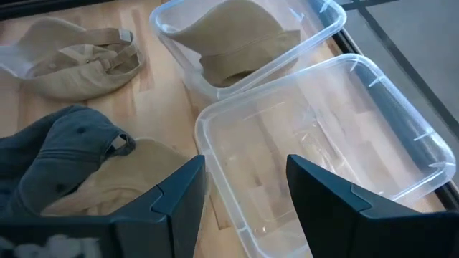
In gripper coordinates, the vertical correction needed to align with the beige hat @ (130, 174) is 133mm down.
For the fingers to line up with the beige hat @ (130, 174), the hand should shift 161mm left.
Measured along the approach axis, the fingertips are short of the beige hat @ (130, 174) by 212mm.
